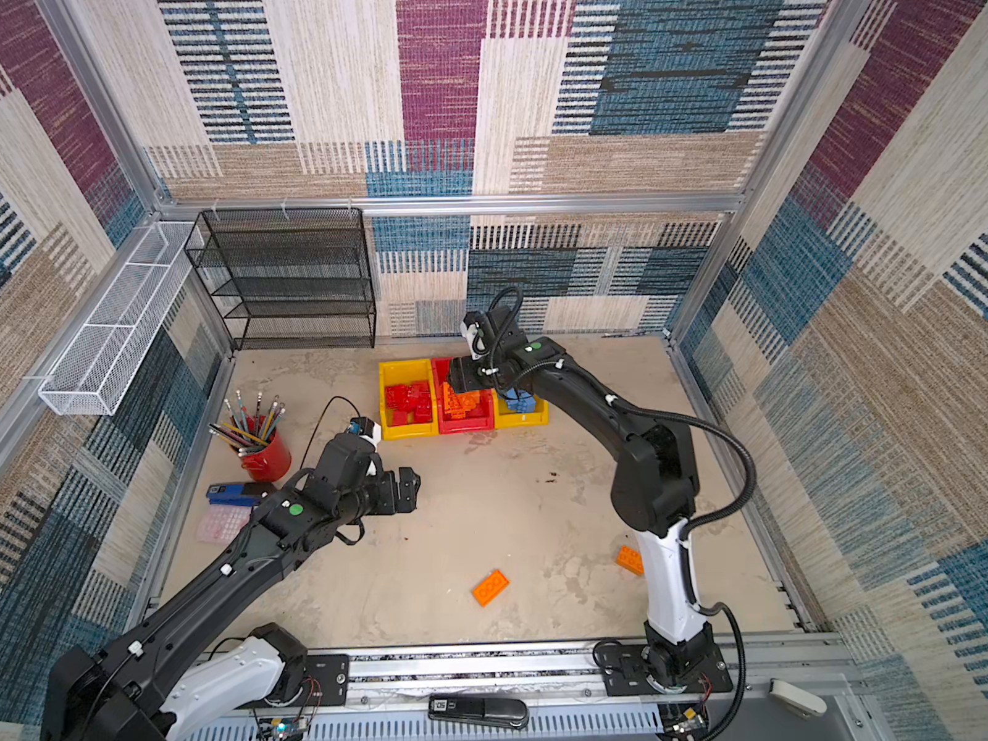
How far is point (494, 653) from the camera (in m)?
0.786
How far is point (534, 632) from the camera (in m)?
0.797
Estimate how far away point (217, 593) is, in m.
0.464
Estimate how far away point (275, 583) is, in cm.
51.7
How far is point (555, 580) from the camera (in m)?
0.851
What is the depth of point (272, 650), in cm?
63.9
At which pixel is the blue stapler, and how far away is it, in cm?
(226, 494), 92.4 cm
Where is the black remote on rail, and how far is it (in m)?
(457, 709), 0.688 m
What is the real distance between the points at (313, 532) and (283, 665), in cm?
23.7
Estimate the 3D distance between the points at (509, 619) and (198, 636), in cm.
53.7
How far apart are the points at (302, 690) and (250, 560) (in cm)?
37.3
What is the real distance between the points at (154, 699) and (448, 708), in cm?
44.2
